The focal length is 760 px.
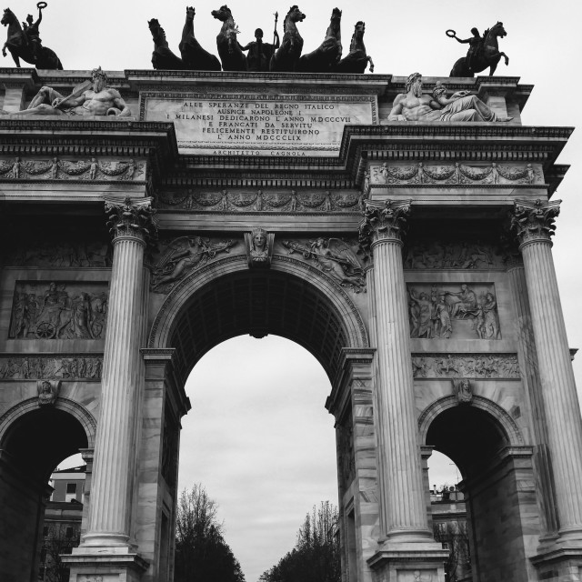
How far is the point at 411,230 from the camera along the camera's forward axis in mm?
24047

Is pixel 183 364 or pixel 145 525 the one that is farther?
pixel 183 364

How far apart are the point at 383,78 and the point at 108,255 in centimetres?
1088

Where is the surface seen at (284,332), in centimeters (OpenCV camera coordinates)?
(-26, 158, 2905)

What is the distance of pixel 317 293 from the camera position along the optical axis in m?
23.8

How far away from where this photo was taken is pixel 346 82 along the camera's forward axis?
25672 mm

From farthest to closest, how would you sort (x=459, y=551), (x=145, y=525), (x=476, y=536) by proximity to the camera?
1. (x=459, y=551)
2. (x=476, y=536)
3. (x=145, y=525)

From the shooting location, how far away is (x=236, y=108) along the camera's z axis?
84.0ft

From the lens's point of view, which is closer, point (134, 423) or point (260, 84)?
point (134, 423)

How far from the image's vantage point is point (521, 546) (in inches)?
806

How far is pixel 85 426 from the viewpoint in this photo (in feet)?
69.9

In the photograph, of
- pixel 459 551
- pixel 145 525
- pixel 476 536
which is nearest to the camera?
pixel 145 525

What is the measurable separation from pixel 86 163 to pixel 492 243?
12749 mm

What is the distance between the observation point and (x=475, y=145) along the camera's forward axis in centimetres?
2284

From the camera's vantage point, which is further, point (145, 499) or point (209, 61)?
point (209, 61)

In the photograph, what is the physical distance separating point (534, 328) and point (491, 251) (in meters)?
3.52

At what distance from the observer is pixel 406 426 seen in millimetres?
19734

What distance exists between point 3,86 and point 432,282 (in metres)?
15.4

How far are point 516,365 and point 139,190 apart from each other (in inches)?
480

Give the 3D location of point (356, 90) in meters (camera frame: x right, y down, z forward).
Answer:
(2.21, -6.81, 25.83)

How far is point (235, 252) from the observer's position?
2395cm

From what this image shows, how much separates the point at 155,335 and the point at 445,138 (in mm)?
10446

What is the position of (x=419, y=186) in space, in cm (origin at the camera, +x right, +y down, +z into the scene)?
(383, -310, 2264)
